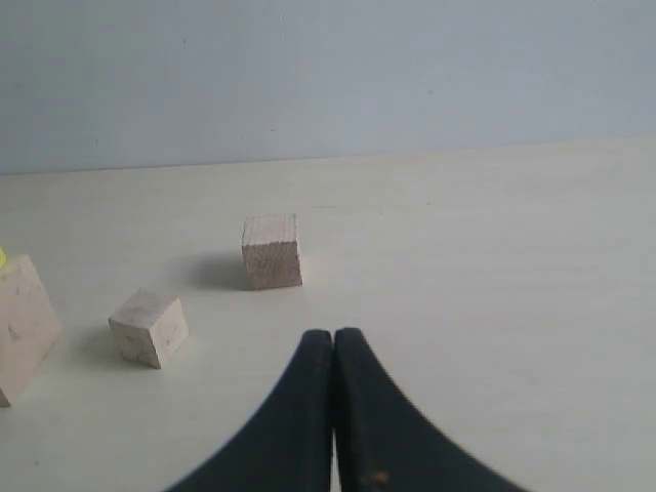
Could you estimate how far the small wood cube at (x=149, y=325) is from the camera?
Somewhere near 37.7 cm.

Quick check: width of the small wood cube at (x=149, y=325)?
Maybe 6.2 cm.

